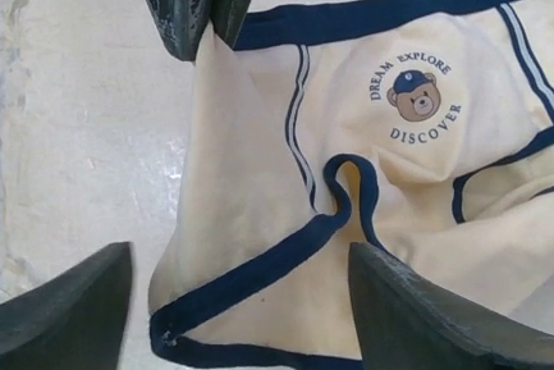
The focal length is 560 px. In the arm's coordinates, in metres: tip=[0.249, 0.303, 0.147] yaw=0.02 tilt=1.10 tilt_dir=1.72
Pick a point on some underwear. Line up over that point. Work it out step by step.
Underwear: at (490, 122)
Going straight down, the gripper lands at: (237, 252)
Gap right in the picture ~ 0.088 m
Gap up in the picture ~ 0.063 m
Picture right, in the arm's axes = (cos(yaw), sin(yaw)) = (cos(0.02), sin(0.02)) = (1.000, 0.020)
Picture up, in the arm's axes = (-sin(yaw), cos(yaw)) = (-0.020, 1.000)
Move = gap right * picture right + gap up * picture up = 0.088 * (1.000, 0.020) + 0.063 * (-0.020, 1.000) = (0.087, 0.065) m
Target = tip + move = (0.249, 0.303) + (0.087, 0.065) = (0.336, 0.368) m
Length of the move = sqrt(0.087**2 + 0.065**2) = 0.109 m
Already lined up (within 0.02 m)? 0.109 >= 0.02, so no
